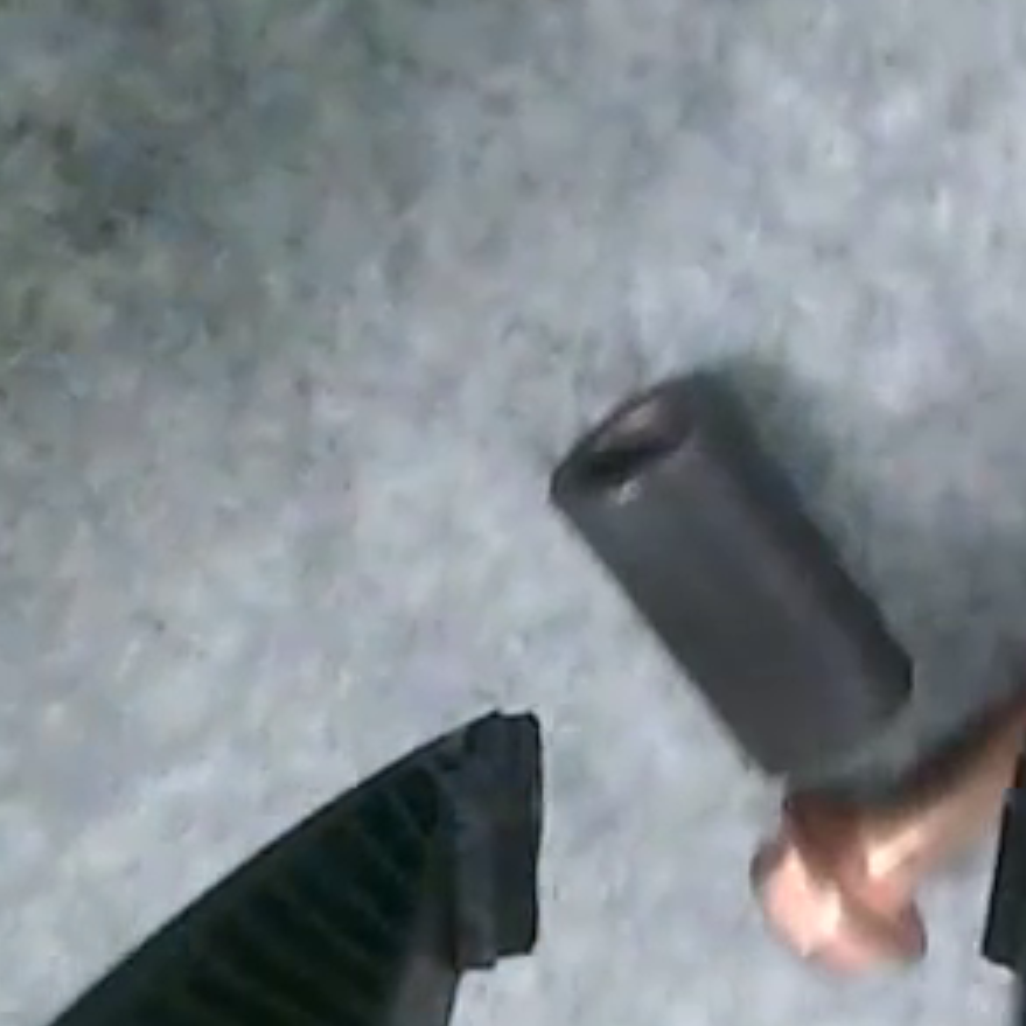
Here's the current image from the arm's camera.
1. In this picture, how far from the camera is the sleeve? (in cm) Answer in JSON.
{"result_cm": 13.8}
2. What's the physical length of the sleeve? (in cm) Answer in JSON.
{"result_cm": 3.8}
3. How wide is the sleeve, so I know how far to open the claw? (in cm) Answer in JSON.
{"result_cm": 1.8}
